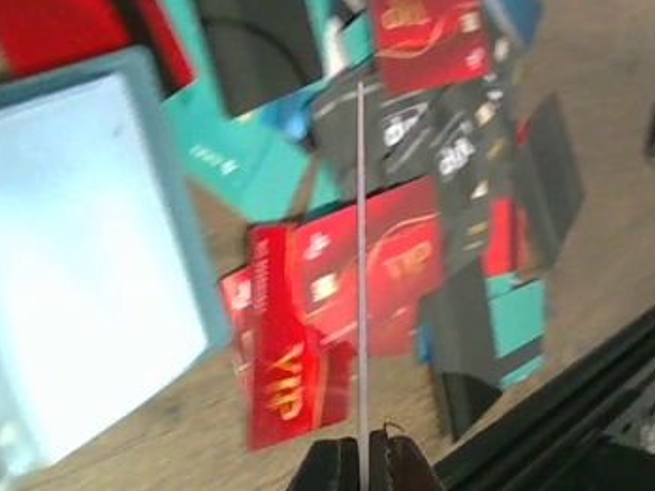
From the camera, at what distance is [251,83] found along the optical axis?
262 millimetres

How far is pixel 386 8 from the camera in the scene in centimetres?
31.0

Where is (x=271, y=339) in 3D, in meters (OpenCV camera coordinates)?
(-0.021, 0.035, 0.283)

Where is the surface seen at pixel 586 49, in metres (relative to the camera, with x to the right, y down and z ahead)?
(0.170, -0.129, 0.472)

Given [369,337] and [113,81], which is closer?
[113,81]

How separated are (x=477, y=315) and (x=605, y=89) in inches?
8.39

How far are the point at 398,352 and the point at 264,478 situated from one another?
0.287 ft

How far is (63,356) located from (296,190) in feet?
0.37

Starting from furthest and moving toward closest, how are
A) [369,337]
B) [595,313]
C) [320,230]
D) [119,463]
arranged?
1. [595,313]
2. [369,337]
3. [320,230]
4. [119,463]

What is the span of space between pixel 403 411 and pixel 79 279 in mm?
191

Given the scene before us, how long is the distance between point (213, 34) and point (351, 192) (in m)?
0.09

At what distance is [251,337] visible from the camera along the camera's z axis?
0.28m

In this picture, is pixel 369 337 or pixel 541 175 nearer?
pixel 369 337

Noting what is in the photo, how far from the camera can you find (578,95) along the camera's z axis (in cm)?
46.7

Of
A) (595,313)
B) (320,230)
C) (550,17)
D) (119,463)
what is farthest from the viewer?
(595,313)

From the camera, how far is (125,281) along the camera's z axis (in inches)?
8.81

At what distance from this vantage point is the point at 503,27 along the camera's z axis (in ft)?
1.27

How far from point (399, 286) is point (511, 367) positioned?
12.8 cm

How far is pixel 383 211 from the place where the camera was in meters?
0.32

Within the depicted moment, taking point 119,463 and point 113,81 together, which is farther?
point 119,463

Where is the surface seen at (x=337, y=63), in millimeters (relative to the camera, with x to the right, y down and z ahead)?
(4, -74, 298)

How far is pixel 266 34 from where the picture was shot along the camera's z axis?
10.43 inches

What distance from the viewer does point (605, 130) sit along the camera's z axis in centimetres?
50.3
